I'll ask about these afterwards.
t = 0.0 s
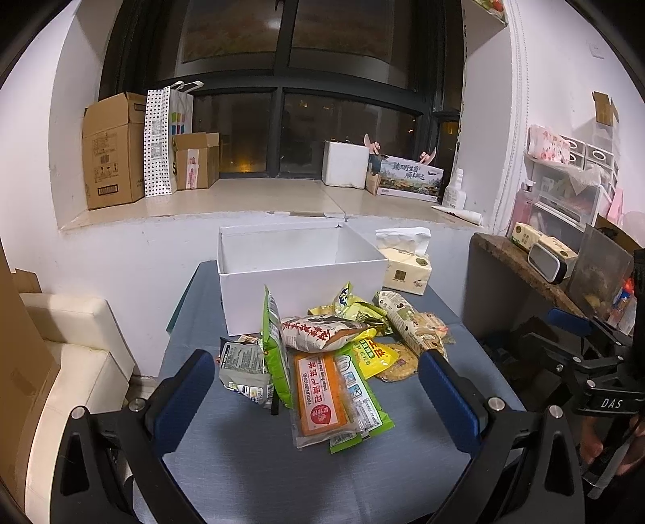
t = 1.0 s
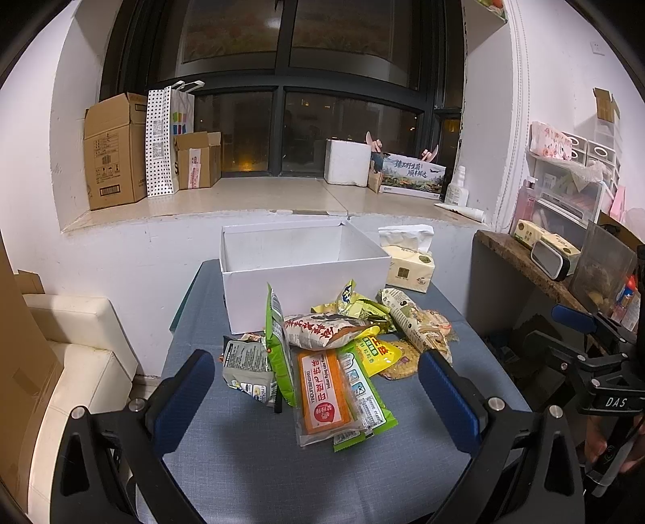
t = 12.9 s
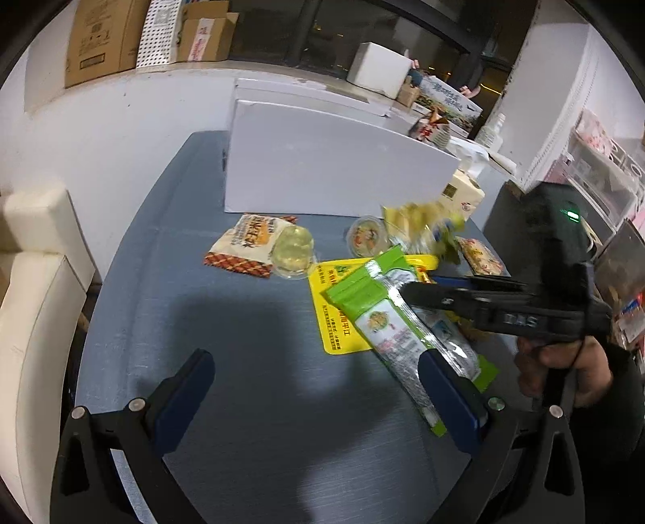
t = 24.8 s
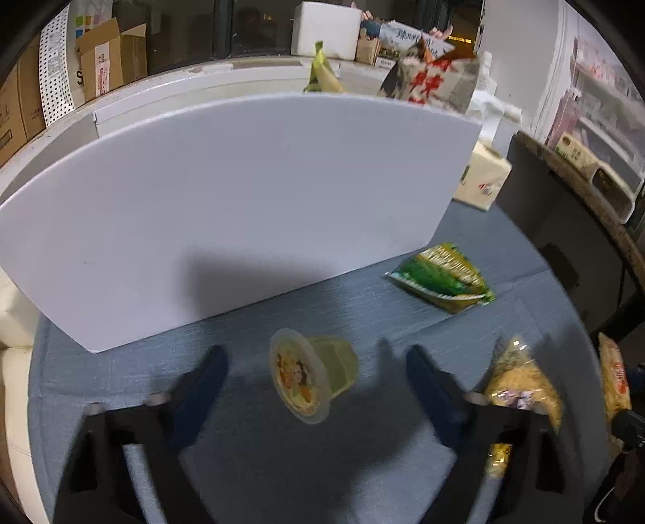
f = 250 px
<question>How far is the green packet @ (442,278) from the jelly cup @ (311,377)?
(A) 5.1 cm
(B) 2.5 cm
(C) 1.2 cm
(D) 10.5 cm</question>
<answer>D</answer>
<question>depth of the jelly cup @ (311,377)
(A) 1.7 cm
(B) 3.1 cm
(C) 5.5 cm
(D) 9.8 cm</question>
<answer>D</answer>
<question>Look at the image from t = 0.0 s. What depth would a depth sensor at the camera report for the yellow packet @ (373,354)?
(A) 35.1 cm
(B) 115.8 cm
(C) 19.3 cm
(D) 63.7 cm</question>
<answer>A</answer>
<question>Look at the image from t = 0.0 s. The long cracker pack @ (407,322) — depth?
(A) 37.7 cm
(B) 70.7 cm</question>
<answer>A</answer>
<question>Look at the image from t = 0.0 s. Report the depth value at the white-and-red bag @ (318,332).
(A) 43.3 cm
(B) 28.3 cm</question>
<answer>B</answer>
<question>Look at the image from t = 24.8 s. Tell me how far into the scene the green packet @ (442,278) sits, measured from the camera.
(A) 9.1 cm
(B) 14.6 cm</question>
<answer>B</answer>
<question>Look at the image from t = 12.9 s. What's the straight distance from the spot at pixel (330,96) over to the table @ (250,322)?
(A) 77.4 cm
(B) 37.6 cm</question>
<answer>B</answer>
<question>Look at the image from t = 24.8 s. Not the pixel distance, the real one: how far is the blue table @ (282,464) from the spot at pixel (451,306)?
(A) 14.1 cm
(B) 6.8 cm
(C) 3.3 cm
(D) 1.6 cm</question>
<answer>A</answer>
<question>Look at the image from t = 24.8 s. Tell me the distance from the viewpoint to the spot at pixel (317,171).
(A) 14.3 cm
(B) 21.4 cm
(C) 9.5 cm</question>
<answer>C</answer>
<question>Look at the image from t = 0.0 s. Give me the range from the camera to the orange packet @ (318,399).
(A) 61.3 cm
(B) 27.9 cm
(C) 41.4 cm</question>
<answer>B</answer>
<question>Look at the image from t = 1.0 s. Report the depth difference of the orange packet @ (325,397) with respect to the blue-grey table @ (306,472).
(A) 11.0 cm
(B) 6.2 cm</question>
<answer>B</answer>
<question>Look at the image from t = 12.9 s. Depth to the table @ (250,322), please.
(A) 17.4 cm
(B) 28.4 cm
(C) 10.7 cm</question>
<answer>A</answer>
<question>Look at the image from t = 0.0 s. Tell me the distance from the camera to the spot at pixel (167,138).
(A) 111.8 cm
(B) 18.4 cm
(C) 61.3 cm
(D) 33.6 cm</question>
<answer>C</answer>
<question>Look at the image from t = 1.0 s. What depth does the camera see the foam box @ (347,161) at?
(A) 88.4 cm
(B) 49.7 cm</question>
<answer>A</answer>
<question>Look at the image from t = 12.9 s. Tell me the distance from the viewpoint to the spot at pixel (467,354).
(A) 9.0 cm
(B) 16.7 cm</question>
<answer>B</answer>
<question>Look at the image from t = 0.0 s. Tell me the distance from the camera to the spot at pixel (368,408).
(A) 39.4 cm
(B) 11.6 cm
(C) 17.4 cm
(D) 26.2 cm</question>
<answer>D</answer>
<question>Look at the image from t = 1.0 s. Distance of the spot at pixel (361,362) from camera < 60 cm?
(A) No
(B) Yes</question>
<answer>B</answer>
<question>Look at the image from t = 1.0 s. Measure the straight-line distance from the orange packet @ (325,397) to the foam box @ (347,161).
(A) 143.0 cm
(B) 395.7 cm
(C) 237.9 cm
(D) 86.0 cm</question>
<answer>D</answer>
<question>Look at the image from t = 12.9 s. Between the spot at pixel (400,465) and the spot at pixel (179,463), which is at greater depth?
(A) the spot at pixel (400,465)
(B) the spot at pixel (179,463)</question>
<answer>A</answer>
